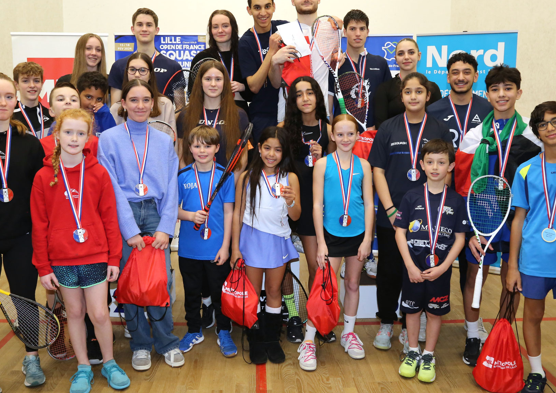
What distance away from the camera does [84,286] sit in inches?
108

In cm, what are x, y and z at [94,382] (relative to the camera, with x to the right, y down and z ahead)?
(-110, 111, 295)

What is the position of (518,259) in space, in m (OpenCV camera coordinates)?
(1.34, 0.35, 2.76)

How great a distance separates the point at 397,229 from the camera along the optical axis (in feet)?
9.90

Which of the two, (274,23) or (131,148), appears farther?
(274,23)

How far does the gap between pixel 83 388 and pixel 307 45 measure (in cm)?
271

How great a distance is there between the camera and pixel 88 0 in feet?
25.6

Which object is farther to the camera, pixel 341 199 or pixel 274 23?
pixel 274 23

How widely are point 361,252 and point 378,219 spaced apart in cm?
32

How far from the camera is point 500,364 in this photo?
2.81 m

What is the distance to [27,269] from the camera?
9.18ft

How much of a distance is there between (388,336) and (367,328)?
0.35 m

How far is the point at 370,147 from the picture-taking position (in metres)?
3.66

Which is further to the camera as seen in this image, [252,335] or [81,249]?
[252,335]

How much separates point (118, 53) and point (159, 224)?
12.8ft

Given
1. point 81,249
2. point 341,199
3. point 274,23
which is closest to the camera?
point 81,249

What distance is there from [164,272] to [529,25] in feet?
18.3

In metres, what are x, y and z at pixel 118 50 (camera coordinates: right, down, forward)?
(-1.97, -1.81, 6.12)

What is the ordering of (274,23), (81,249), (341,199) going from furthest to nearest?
1. (274,23)
2. (341,199)
3. (81,249)

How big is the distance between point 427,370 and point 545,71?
4.49 meters

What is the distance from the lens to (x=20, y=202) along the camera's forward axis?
2.72 m

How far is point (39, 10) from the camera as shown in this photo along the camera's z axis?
729cm

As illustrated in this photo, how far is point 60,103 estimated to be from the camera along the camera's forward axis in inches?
122
